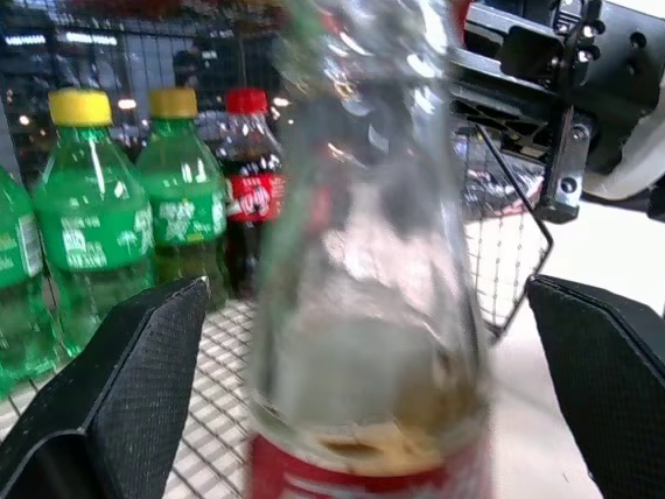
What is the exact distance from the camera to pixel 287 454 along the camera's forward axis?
0.081m

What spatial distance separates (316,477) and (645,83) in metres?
0.148

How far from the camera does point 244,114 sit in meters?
0.339

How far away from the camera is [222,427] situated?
0.238m

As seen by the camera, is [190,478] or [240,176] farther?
[240,176]

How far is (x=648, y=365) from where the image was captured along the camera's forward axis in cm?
6.5

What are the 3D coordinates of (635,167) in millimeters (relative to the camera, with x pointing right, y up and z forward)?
(101, 28, 154)

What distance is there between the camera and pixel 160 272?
1.023 ft

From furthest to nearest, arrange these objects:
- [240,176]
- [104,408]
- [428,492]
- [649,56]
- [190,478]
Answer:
[240,176], [190,478], [649,56], [428,492], [104,408]

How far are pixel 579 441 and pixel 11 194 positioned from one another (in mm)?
269

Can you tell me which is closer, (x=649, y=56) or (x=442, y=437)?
(x=442, y=437)

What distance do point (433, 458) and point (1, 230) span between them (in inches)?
9.39

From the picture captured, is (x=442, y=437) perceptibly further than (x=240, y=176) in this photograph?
No

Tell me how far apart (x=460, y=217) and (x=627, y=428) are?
43 millimetres

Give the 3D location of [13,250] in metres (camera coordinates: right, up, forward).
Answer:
(-0.162, 0.000, 0.231)

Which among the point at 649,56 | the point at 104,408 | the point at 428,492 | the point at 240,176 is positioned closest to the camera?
the point at 104,408

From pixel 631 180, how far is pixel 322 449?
0.466 ft

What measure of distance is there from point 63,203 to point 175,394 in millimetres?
204

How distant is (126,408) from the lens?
0.207 ft

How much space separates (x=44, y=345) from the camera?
0.262 meters

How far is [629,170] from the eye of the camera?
0.156 m

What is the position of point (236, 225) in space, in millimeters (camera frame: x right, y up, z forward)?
(-71, 18, 342)

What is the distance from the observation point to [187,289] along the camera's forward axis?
0.091 m
